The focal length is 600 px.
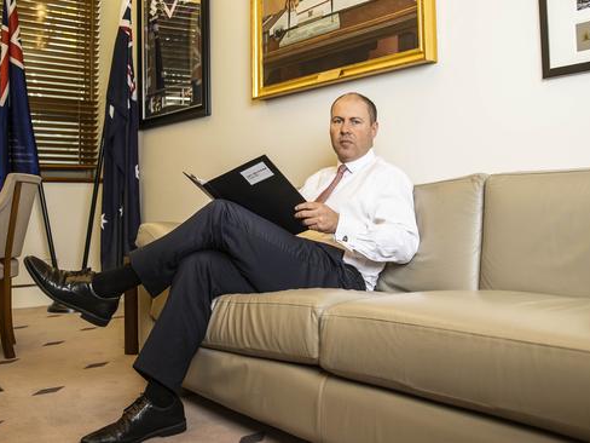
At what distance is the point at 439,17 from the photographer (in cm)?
231

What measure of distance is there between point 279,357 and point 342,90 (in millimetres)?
1455

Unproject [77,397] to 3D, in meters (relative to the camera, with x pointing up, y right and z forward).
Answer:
(-0.61, -0.75, 2.11)

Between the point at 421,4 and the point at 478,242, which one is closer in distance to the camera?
the point at 478,242

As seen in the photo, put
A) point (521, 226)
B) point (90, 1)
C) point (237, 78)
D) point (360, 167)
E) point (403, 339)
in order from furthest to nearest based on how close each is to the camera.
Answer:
1. point (90, 1)
2. point (237, 78)
3. point (360, 167)
4. point (521, 226)
5. point (403, 339)

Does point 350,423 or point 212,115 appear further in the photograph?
point 212,115

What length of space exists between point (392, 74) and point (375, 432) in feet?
5.18

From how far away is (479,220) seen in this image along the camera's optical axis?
191cm

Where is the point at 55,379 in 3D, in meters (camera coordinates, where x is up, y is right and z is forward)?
(-0.61, -0.92, 2.37)

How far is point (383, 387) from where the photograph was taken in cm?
138

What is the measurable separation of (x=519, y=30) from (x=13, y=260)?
2.45 m

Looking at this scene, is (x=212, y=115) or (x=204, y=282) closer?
(x=204, y=282)

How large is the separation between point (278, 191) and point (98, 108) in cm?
315

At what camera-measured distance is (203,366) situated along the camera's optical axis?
75.1 inches

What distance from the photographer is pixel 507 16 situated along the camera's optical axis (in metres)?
2.10

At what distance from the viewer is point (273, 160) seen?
306 cm

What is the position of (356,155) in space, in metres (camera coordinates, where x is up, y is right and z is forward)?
(0.25, 0.23, 2.26)

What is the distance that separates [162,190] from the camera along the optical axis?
3.92 m

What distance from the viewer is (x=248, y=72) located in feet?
10.5

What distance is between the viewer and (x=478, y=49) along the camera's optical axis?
2.18 metres

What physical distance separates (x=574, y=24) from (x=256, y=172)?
1152mm

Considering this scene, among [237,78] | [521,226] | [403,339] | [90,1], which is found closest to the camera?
[403,339]

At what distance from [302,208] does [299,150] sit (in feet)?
3.46
